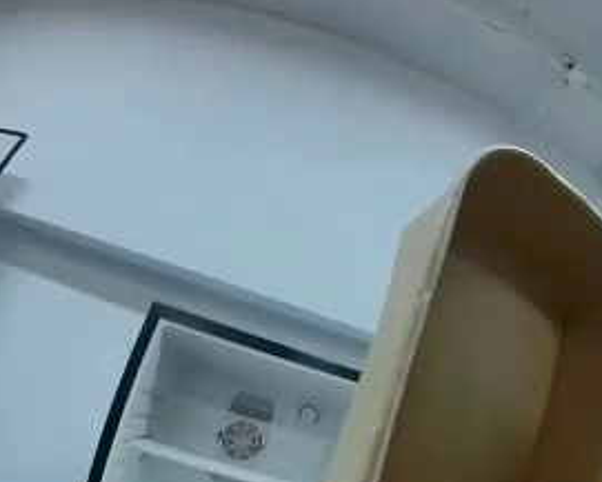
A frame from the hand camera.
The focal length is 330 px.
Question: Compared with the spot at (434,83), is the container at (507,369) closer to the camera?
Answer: Yes.

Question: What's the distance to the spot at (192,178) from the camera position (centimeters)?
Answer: 123.2 centimeters.

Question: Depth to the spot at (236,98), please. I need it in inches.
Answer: 57.8 inches.

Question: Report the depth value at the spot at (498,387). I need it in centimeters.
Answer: 11.9 centimeters.

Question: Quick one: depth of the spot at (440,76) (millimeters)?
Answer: 1754 millimeters.

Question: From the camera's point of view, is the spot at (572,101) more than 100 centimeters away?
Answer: Yes.

